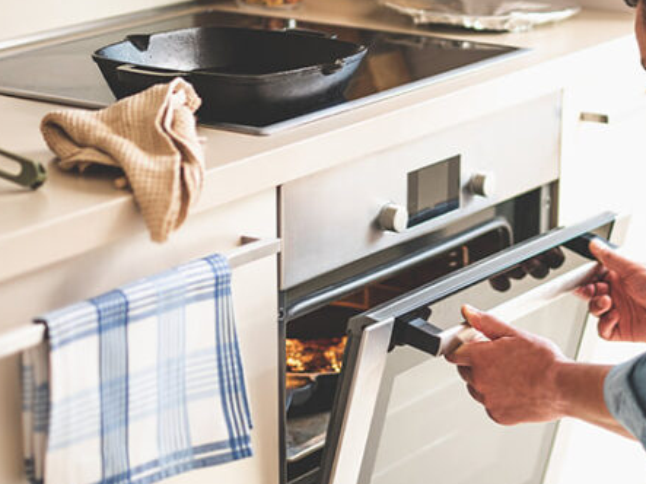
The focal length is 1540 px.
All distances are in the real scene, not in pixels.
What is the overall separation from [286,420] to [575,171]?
2.03 ft

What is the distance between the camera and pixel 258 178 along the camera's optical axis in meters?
1.53

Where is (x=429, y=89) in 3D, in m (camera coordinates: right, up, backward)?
(0.12, 0.18, -1.81)

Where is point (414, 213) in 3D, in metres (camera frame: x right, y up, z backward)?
(0.11, 0.03, -1.79)

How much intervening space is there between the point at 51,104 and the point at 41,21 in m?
0.41

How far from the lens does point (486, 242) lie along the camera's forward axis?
2.02 m

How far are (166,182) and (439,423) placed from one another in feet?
2.00

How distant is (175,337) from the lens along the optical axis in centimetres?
145

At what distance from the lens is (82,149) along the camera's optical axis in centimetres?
146

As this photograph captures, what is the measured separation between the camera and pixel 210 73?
1.63 m

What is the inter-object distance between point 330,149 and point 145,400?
13.8 inches

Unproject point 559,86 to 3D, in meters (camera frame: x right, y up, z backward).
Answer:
(0.31, 0.20, -1.99)

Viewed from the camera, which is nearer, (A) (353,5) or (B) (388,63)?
(B) (388,63)

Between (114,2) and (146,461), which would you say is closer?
(146,461)

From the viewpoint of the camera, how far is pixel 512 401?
156 cm

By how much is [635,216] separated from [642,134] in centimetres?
12

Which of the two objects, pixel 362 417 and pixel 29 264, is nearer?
pixel 29 264

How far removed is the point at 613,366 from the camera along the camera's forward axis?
1413 millimetres

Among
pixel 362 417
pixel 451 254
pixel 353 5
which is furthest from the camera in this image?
pixel 353 5

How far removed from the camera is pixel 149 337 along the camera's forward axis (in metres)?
1.42

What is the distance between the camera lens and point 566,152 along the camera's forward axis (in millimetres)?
2063

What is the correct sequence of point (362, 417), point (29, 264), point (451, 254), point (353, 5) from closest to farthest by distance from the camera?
point (29, 264), point (362, 417), point (451, 254), point (353, 5)

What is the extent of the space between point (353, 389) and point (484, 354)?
145 millimetres
